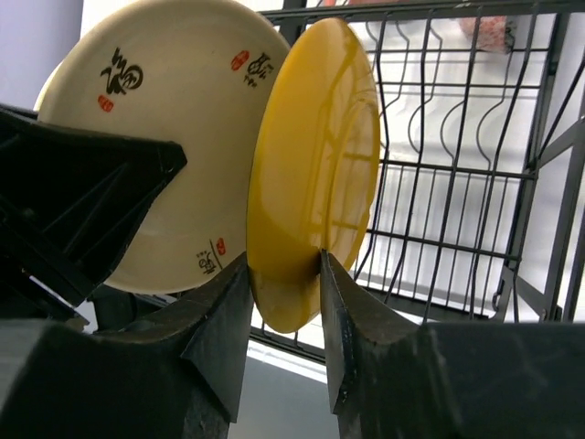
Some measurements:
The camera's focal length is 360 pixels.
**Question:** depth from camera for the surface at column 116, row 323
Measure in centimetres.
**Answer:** Approximately 46.0 centimetres

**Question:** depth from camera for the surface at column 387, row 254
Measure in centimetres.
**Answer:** Approximately 43.8 centimetres

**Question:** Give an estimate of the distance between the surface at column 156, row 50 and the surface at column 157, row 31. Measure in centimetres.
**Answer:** Approximately 0.8 centimetres

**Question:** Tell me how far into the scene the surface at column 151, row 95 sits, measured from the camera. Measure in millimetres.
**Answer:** Approximately 160 millimetres

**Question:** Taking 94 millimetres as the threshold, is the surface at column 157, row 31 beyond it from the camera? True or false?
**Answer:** True

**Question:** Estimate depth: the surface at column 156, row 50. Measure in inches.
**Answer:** Approximately 5.9 inches

